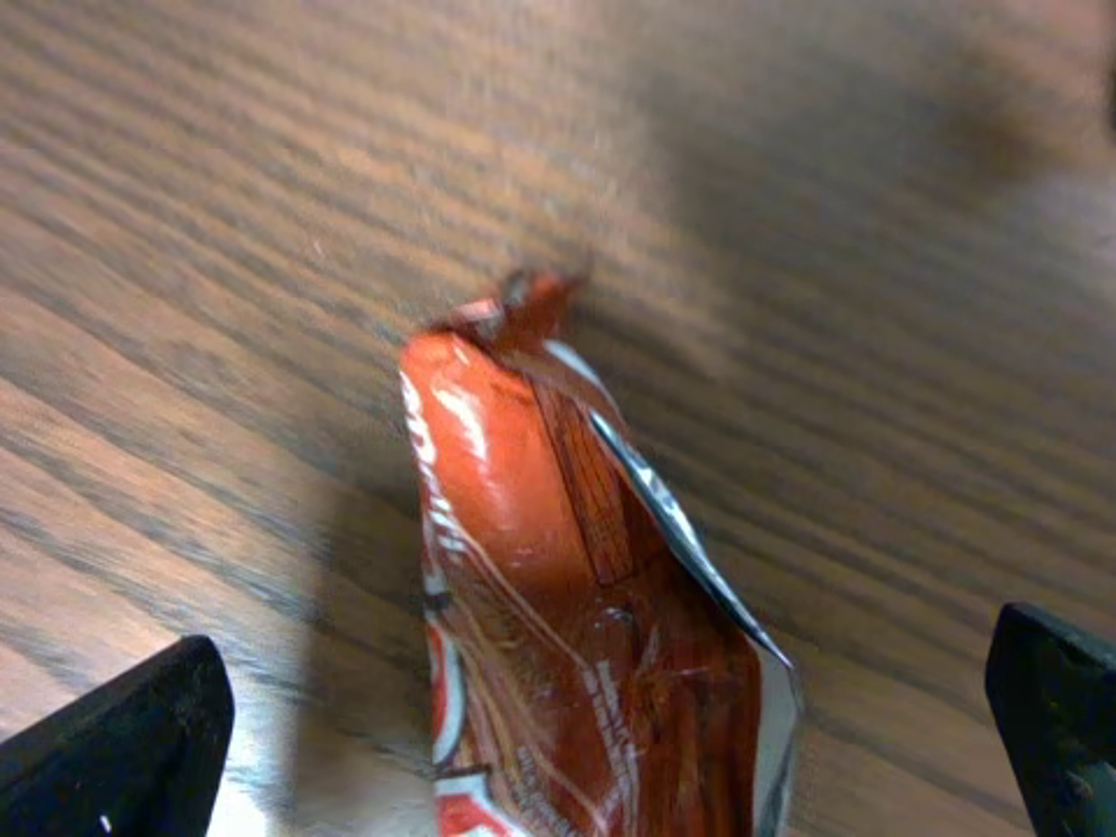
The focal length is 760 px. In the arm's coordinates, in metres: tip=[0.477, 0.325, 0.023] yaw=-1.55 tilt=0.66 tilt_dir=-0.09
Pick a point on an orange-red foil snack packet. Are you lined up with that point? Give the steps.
Orange-red foil snack packet: pixel (619, 700)
Where the gripper would land, going straight down: (586, 692)
Gap right in the picture ≈ 0.004 m
Gap up in the picture ≈ -0.001 m
Picture right, in the arm's axes = (cos(yaw), sin(yaw)) = (cos(-1.55), sin(-1.55)) = (0.021, -1.000)
Picture up, in the arm's axes = (-sin(yaw), cos(yaw)) = (1.000, 0.021)
Move = gap right × picture right + gap up × picture up = 0.004 × (0.021, -1.000) + (-0.001) × (1.000, 0.021) = (-0.001, -0.004) m
Target = tip + move = (0.477, 0.325) + (-0.001, -0.004) = (0.476, 0.321) m
Distance to move = √((-0.001)² + (-0.004)²) = 0.004 m
Lined up (within 0.02 m)? 0.004 < 0.02, so yes
